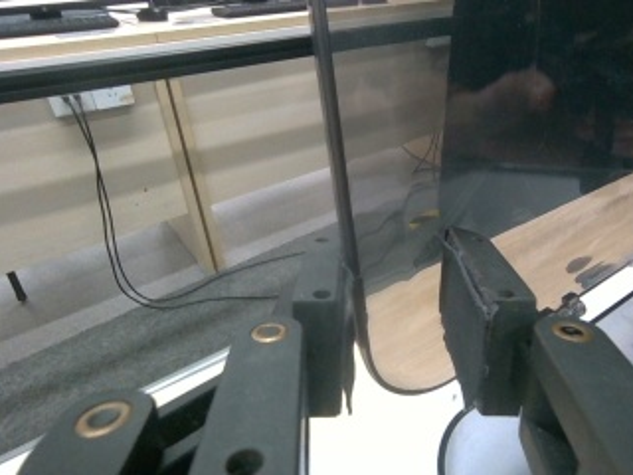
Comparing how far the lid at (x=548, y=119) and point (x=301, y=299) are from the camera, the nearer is point (x=301, y=299).
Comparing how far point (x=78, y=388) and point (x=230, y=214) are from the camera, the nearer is point (x=78, y=388).
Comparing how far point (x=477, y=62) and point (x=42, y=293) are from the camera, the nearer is point (x=477, y=62).
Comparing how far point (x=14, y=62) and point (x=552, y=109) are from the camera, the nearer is point (x=552, y=109).
